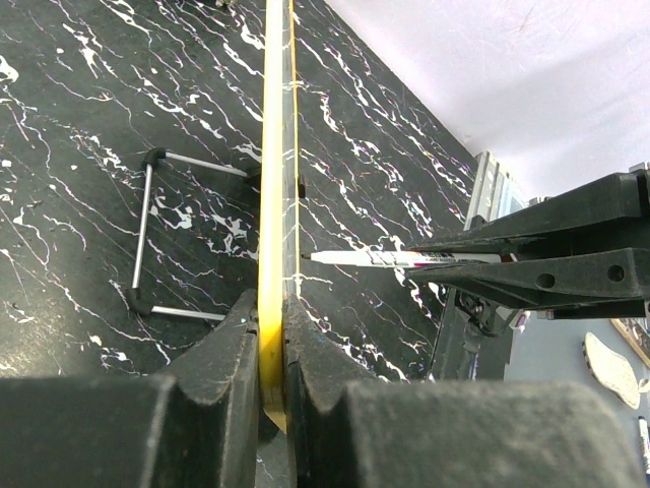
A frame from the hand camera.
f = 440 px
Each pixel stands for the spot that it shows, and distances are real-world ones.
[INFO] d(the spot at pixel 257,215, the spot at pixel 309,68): 28.2 centimeters
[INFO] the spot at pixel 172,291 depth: 35.5 centimeters
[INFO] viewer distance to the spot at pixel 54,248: 30.8 centimeters
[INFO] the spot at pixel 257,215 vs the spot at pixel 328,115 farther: The spot at pixel 328,115
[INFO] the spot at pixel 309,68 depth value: 62.3 centimeters
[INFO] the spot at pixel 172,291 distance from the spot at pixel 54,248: 9.6 centimeters
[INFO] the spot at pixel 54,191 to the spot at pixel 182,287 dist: 12.7 centimeters
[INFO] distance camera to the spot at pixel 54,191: 32.6 centimeters
